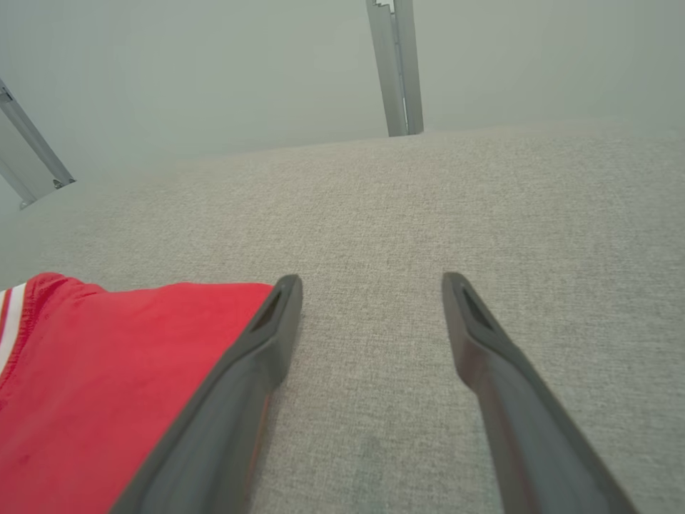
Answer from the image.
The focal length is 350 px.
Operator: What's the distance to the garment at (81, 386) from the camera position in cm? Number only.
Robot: 18.1
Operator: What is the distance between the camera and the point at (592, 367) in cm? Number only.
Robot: 14.8
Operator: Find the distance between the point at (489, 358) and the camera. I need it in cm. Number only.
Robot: 7.4
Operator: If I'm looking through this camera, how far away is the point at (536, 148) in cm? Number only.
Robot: 30.2
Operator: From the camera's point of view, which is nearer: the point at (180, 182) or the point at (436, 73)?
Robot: point at (180, 182)
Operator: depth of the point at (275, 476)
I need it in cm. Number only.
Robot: 15.2
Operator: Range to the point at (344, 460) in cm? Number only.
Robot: 14.9
